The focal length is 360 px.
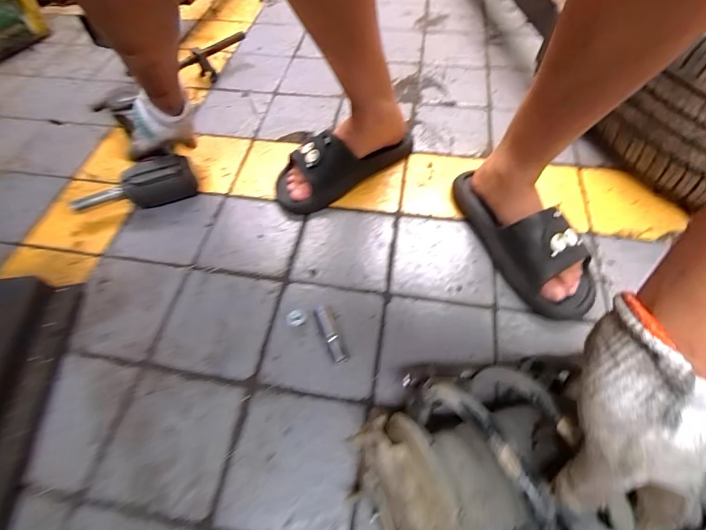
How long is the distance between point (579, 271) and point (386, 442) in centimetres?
38.7

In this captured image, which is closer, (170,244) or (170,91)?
(170,91)

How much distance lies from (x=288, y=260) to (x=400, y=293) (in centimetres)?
18.3

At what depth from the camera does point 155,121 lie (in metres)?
0.563

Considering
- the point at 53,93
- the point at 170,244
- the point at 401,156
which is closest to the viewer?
the point at 170,244

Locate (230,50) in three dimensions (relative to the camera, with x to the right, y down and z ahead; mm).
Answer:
(-299, -524, 876)

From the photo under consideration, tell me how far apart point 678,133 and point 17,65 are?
4.425 ft

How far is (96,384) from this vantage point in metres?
0.487

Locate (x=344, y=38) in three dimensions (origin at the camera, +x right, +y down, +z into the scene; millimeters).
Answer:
(-11, -288, 455)

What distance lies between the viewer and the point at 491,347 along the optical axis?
47.9cm

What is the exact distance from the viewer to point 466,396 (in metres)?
0.295

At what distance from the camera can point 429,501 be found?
0.257 metres

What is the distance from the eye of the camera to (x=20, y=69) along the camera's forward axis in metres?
0.856

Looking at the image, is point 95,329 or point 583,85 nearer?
point 583,85

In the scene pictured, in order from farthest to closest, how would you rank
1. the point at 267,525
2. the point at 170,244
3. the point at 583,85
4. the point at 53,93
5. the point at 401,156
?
the point at 53,93
the point at 401,156
the point at 170,244
the point at 267,525
the point at 583,85

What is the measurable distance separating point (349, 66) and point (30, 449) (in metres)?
0.645

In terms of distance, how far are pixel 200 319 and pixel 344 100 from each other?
0.534m

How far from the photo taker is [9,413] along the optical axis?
0.459m

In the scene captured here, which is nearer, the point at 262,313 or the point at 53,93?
the point at 262,313

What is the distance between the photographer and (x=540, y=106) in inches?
16.36

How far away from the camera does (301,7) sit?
0.426m

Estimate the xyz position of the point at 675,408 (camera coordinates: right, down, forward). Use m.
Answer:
(0.172, 0.077, 0.191)

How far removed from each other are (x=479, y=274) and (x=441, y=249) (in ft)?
0.224
